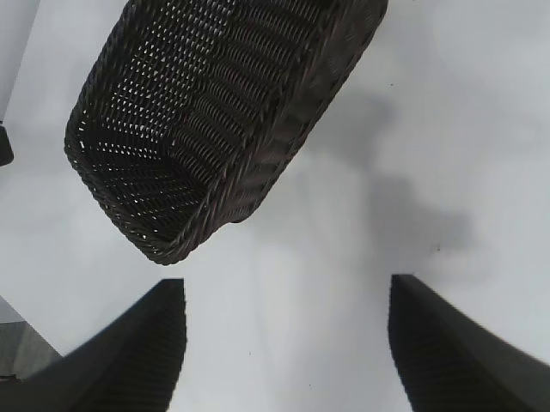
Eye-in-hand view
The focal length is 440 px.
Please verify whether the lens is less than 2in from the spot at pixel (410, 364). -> no
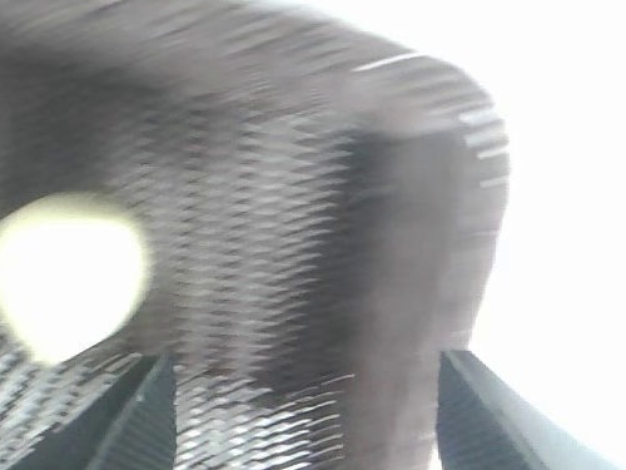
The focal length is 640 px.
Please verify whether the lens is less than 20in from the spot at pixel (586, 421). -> yes
